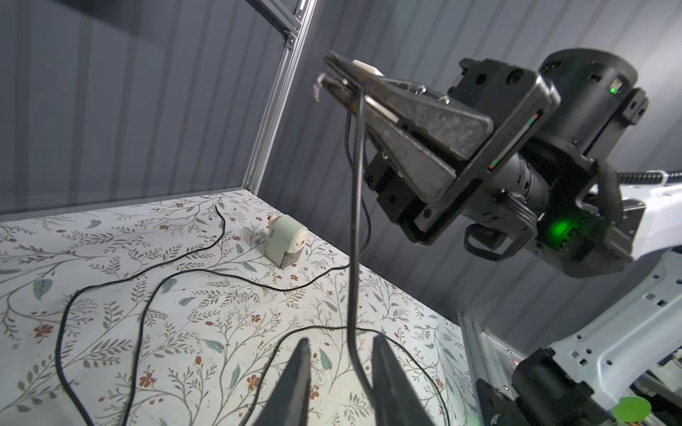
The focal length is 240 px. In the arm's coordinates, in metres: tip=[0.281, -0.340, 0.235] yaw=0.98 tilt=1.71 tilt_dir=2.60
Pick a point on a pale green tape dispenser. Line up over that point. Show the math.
Pale green tape dispenser: at (287, 235)
Going straight down, the gripper lands: below the picture
Gap right in the picture: about -0.050 m
Gap up in the picture: about 0.363 m
Picture right, in the arm's axes = (cos(yaw), sin(yaw)) = (cos(0.98), sin(0.98)) = (0.557, 0.830)
Picture up, in the arm's axes = (-sin(yaw), cos(yaw)) = (-0.830, 0.557)
Move = gap right * picture right + gap up * picture up = -0.050 * (0.557, 0.830) + 0.363 * (-0.830, 0.557) = (-0.329, 0.161) m
Goal = tip + move = (0.281, -0.340) + (-0.329, 0.161) = (-0.048, -0.179) m
Distance to move = sqrt((-0.329)^2 + 0.161^2) = 0.366 m
Lined up before moving (within 0.02 m)? 0.366 >= 0.02, so no
